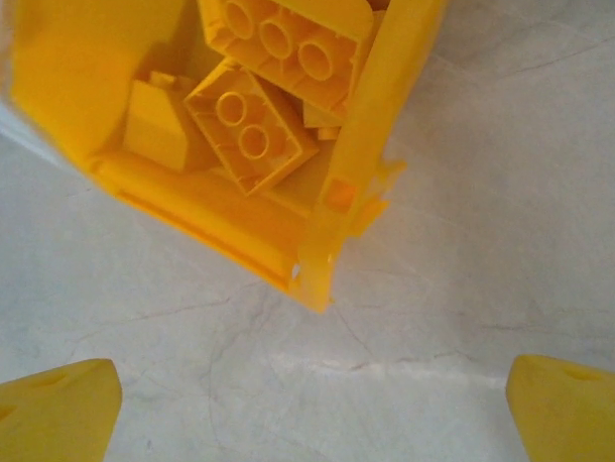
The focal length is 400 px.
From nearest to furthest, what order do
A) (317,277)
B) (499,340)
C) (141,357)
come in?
(317,277) → (499,340) → (141,357)

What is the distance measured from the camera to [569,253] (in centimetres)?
14.5

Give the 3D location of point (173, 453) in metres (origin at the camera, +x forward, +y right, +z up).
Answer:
(0.244, -0.083, -0.138)

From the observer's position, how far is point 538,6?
134 millimetres

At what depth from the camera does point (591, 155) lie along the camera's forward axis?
13.7cm

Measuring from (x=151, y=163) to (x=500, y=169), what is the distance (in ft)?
0.454

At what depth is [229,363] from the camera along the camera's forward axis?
21.4cm

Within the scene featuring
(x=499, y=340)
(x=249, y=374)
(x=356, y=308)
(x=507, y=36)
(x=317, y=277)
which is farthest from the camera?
(x=249, y=374)

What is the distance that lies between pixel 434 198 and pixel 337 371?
94 millimetres

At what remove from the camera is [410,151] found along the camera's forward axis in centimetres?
15.8

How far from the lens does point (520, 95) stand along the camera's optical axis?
0.462 feet

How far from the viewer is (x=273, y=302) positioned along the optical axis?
0.643 feet

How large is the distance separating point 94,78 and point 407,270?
14.3 centimetres

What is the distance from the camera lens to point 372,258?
173 millimetres

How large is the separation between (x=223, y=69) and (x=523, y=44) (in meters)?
0.109

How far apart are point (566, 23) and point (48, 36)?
0.555 ft

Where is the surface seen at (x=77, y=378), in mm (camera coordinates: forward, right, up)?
(79, -46, -30)

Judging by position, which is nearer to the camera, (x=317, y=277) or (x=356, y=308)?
(x=317, y=277)

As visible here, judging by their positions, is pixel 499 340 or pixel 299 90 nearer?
pixel 299 90

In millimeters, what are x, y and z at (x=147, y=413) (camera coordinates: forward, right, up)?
(246, -100, -114)

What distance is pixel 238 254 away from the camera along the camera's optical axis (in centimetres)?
15.4

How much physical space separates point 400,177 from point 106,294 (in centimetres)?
18.7
